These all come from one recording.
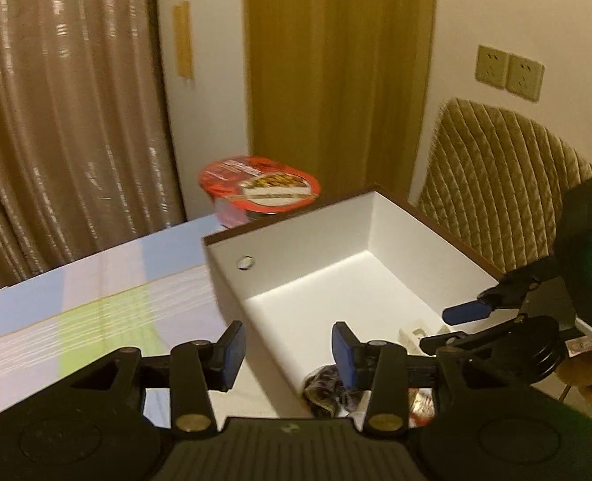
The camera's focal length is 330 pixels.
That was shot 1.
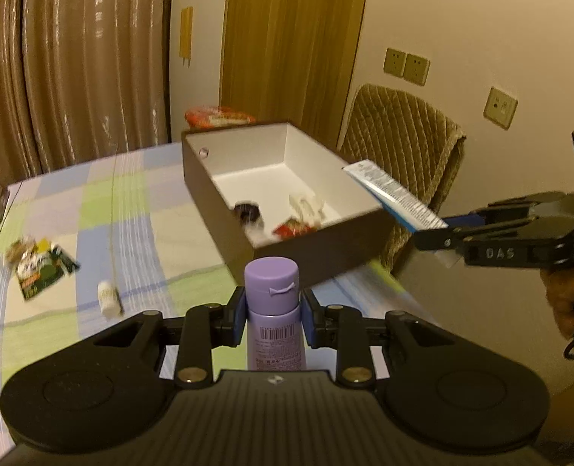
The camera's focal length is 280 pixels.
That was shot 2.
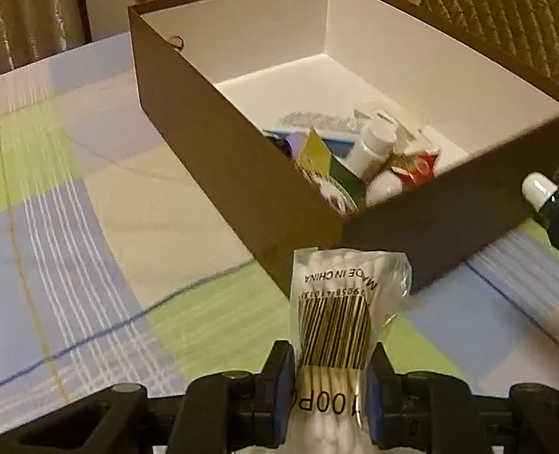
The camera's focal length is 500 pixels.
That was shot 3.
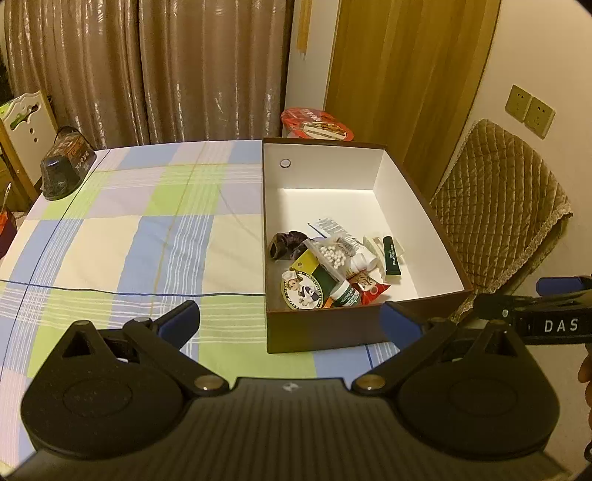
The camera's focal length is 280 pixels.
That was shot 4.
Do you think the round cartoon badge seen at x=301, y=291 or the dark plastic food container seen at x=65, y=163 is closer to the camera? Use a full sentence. In the comparison between the round cartoon badge seen at x=301, y=291 and the dark plastic food container seen at x=65, y=163, the closer to the camera is the round cartoon badge.
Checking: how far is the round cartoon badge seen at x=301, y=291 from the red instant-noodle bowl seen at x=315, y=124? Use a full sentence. As the crow flies, the round cartoon badge seen at x=301, y=291 to the red instant-noodle bowl seen at x=315, y=124 is 39.2 cm.
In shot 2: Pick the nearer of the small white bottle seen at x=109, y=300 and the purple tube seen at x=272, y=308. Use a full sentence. Measured from the camera, the closer of the small white bottle seen at x=109, y=300 and the purple tube seen at x=272, y=308 is the purple tube.
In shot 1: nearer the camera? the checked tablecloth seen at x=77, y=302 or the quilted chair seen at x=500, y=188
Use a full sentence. Of the checked tablecloth seen at x=77, y=302 and the quilted chair seen at x=500, y=188, the one in front from the camera's view is the checked tablecloth.
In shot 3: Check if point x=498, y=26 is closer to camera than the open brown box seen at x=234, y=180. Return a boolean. false
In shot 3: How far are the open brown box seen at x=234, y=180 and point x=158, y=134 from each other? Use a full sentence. The distance of the open brown box seen at x=234, y=180 from point x=158, y=134 is about 16.8 cm.
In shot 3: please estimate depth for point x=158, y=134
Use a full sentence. The range from the camera to point x=158, y=134 is 46.8 cm.
